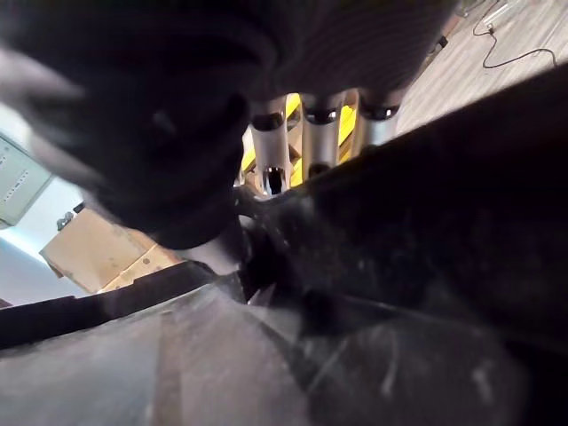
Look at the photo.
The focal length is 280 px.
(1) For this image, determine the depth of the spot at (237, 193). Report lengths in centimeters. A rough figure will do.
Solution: 12 centimeters
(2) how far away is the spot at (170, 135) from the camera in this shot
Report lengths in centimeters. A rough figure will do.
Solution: 6 centimeters
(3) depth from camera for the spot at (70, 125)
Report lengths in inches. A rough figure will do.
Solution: 2 inches
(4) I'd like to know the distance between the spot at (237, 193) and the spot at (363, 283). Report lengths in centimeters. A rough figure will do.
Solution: 7 centimeters
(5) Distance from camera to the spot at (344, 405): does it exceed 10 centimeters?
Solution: No
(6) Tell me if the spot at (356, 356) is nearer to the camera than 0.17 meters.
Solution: Yes
